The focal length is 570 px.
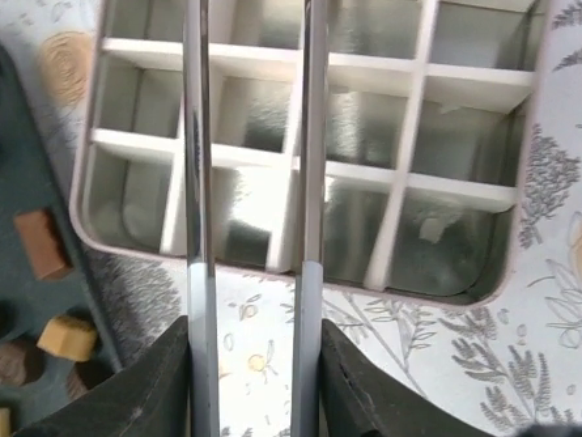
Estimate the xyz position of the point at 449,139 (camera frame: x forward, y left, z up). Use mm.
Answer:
(273, -74, 37)

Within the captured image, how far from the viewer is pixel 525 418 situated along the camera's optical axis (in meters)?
0.26

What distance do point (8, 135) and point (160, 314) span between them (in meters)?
0.13

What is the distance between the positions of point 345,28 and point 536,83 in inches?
3.94

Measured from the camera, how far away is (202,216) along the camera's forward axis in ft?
0.40

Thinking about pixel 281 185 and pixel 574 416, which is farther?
pixel 574 416

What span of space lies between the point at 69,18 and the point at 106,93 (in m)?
0.08

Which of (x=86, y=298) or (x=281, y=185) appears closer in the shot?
(x=281, y=185)

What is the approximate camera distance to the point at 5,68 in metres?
0.28

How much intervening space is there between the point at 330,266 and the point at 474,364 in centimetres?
8.2

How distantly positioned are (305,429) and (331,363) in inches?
0.59

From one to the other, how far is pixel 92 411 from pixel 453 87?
0.20 meters

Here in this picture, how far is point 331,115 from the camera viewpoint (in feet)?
0.92

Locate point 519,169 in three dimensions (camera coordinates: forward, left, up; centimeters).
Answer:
(22.3, -8.7, 1.8)

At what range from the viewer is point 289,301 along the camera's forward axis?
28.2 centimetres

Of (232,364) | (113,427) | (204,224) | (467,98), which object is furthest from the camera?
(232,364)

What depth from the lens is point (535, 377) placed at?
0.869 ft

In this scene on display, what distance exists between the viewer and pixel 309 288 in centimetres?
11.7

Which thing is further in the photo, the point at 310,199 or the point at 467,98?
the point at 467,98

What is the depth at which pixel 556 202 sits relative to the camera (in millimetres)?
268

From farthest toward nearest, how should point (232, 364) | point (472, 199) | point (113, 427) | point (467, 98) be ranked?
point (232, 364) > point (467, 98) > point (472, 199) > point (113, 427)

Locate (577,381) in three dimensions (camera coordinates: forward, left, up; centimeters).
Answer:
(26.2, -13.2, -7.5)

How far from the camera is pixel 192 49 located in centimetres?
12.9
